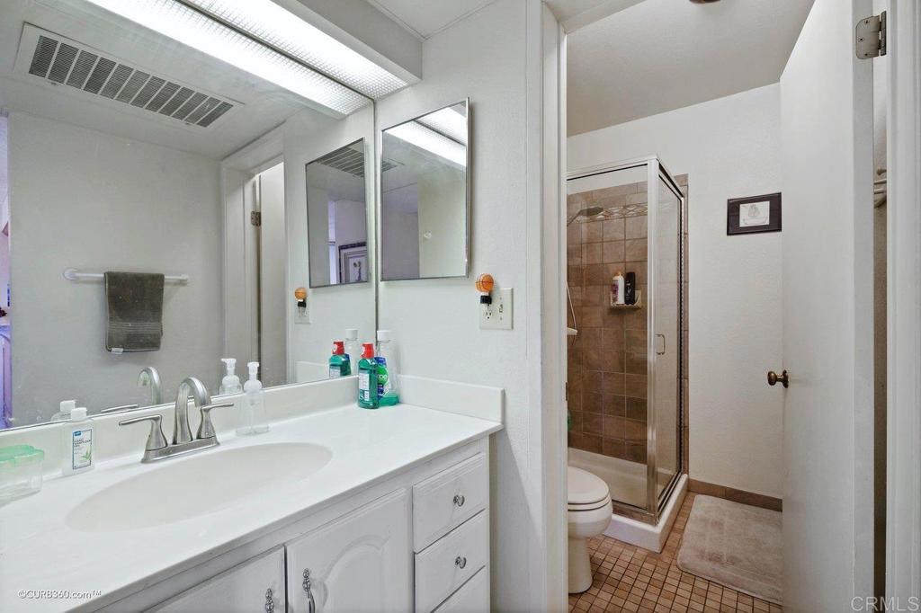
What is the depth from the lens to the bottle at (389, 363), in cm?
137.9
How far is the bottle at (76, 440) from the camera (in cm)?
79.8
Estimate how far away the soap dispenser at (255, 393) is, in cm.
105.3
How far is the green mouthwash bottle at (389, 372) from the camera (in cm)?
137.9
